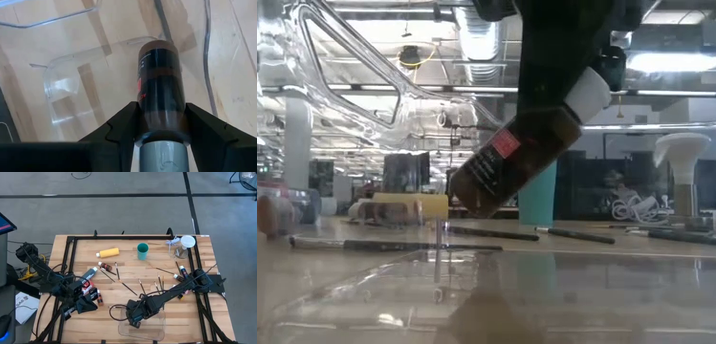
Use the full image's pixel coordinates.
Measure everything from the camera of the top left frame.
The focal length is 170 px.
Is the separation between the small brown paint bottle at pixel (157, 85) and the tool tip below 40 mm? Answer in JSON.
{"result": true}
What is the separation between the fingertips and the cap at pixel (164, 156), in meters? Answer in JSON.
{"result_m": 0.038}
